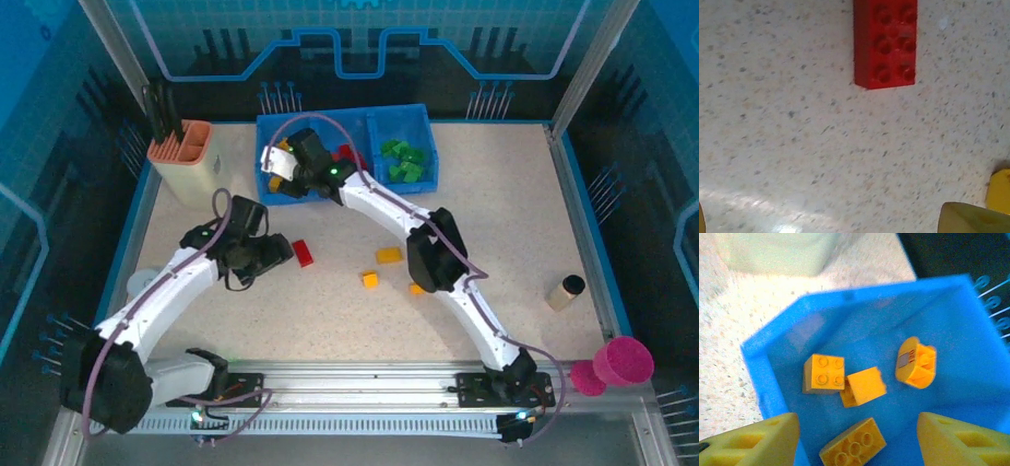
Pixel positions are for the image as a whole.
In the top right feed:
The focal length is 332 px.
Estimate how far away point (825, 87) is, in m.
0.199
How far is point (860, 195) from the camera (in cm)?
22.4
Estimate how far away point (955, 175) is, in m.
0.250
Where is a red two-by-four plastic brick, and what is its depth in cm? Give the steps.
Location: (885, 31)
Endpoints: (853, 31), (917, 31)
Size in the image = 917 - 853 = 64 px
Physical size ≈ 3.6 cm
Depth = focal length × physical size / size in the image = 332 × 3.6 / 64 = 18.7 cm
